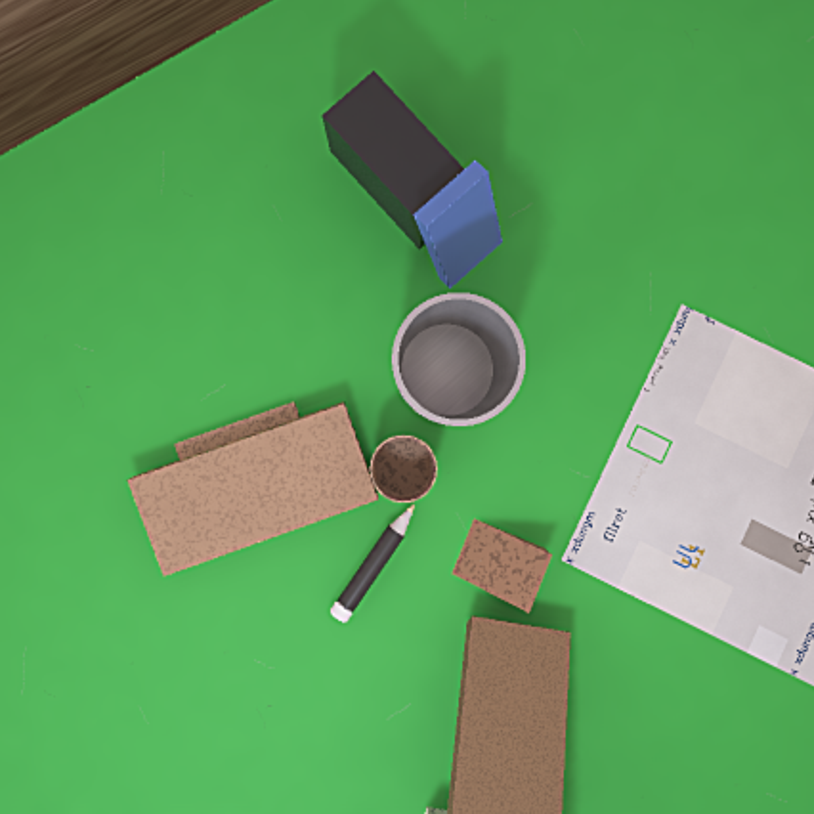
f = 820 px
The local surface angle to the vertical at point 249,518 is 82 deg.
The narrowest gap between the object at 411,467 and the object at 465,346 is 1.5 cm.
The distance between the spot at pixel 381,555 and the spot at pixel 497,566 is 8.3 cm.
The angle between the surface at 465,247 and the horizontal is 71 deg.
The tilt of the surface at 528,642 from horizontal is 23 deg.
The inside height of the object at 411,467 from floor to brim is 4.0 cm.
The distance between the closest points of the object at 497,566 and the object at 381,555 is 4.3 cm.
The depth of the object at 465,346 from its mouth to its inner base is 11.0 cm.
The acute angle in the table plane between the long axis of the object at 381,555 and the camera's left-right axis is 55 deg.
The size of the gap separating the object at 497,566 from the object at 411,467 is 4.3 cm.
